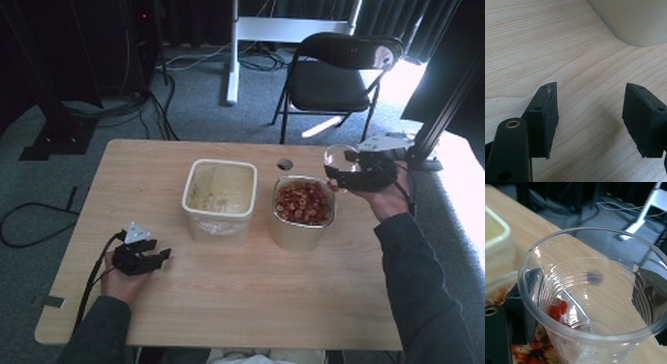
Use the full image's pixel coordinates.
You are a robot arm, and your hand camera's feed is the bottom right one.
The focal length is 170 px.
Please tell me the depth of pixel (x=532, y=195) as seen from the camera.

It's about 159.5 centimetres away.

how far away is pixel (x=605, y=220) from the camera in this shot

It's 176.6 centimetres away.

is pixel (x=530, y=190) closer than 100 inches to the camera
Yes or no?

Yes.

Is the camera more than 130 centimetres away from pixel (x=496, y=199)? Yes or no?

No.

